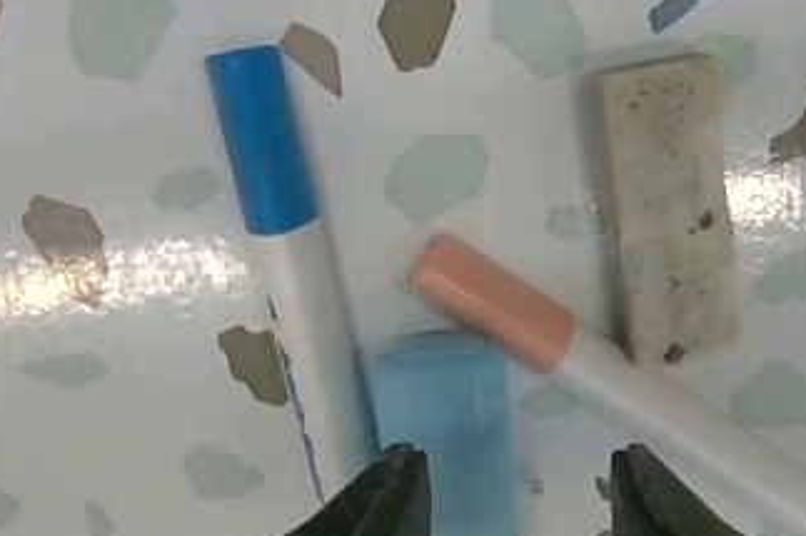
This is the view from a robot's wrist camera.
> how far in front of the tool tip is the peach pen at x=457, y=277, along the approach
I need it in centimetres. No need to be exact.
Roughly 4cm.
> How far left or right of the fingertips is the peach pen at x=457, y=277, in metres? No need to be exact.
Just about 0.01m to the left.
